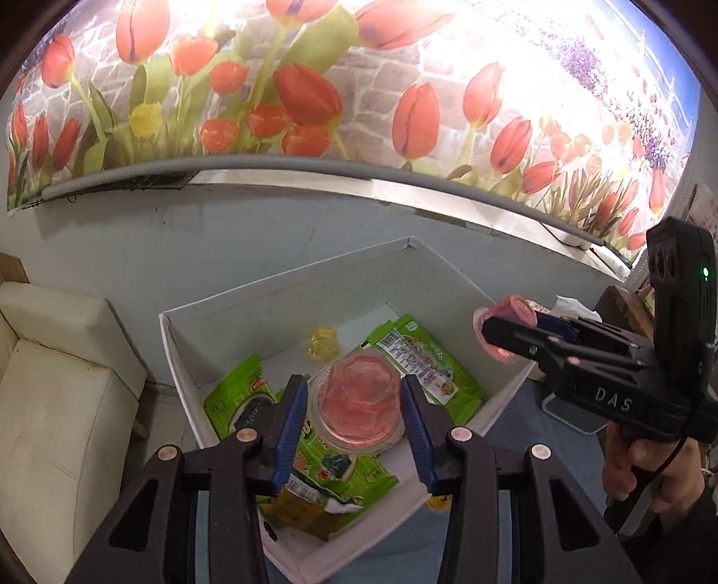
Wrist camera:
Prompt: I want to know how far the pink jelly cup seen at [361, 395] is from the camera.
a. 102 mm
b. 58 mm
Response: a

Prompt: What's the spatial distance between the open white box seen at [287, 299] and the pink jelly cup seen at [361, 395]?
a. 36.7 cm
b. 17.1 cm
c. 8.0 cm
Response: b

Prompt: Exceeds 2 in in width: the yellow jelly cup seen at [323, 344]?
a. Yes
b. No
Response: b

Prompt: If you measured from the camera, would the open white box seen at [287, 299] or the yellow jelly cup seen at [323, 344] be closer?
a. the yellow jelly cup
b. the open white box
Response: b

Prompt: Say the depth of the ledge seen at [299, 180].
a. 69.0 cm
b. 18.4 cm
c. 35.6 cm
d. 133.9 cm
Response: c

